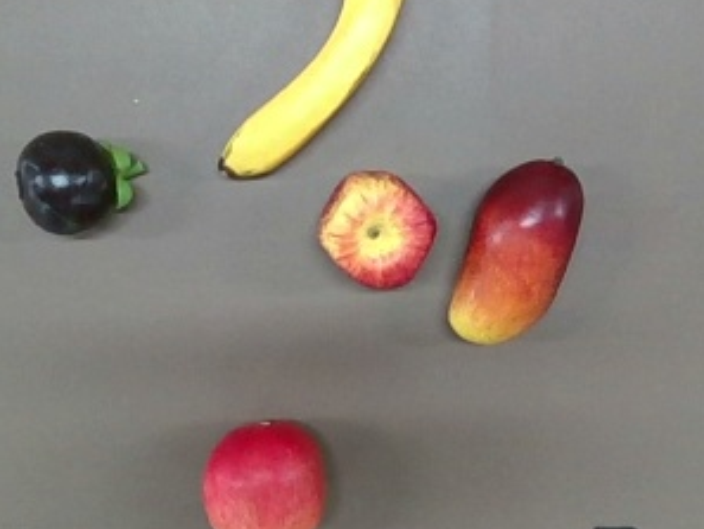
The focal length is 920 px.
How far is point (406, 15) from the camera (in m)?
0.583
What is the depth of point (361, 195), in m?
0.545
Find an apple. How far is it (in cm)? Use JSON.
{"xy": [378, 228], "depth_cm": 54.1}
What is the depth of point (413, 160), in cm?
59.3
